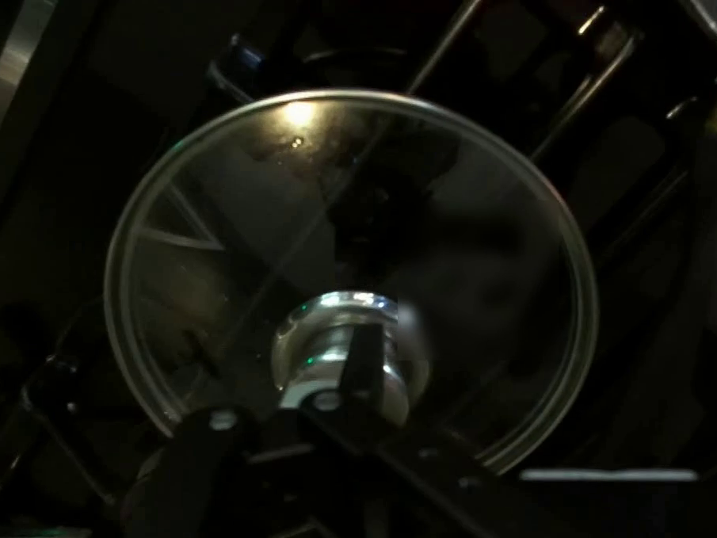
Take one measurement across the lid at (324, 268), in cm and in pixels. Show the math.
True size ≈ 18.3 cm
Opposite edges: (111, 244), (596, 299)
Size in the image = √((596 − 111)² + (299 − 244)²) = 488 px
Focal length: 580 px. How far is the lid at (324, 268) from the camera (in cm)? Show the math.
Distance = focal length × true size / size in the image = 580 × 18.3 / 488 = 21.8 cm
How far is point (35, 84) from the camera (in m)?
0.25
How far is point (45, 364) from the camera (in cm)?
27.5
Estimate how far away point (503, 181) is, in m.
0.21
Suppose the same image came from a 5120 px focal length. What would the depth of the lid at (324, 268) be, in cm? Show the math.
Distance = focal length × true size / size in the image = 5120 × 18.3 / 488 = 192.0 cm
